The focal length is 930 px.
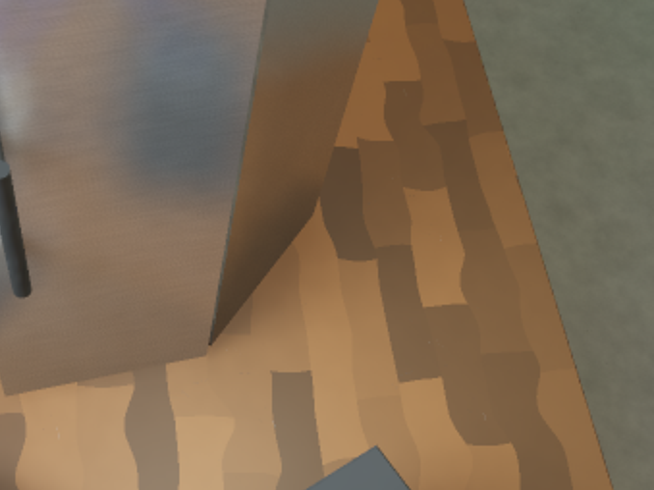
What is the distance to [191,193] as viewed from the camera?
535mm

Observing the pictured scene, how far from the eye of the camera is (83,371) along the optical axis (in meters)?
0.685

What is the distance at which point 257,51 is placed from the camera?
0.453 m

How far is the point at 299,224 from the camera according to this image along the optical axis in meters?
0.797

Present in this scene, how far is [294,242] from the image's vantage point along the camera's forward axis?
2.650 ft

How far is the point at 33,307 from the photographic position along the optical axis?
583 mm

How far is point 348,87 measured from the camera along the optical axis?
2.238ft
